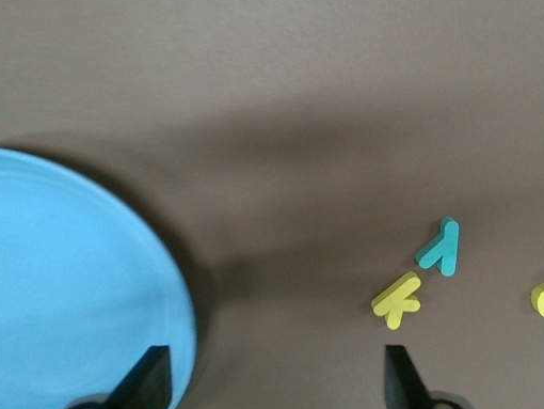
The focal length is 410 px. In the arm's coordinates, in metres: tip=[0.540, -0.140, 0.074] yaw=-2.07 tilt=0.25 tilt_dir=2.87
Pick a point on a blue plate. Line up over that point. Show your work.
Blue plate: at (72, 287)
Spot straight below the gripper: (277, 264)
Offset right in the image: about -0.116 m
Offset up in the image: about -0.005 m
Image right, in the arm's axes = (cos(yaw), sin(yaw)) = (cos(-2.07), sin(-2.07)) = (-0.479, -0.878)
Image up, in the arm's axes = (-sin(yaw), cos(yaw)) = (0.878, -0.479)
Move = offset right * image right + offset up * image up = -0.116 * (-0.479, -0.878) + (-0.005) * (0.878, -0.479) = (0.051, 0.104) m
Target = tip + move = (0.540, -0.140) + (0.051, 0.104) = (0.591, -0.036) m
Distance to move = sqrt(0.051^2 + 0.104^2) = 0.116 m
Lined up before moving (within 0.02 m)? 0.116 >= 0.02, so no
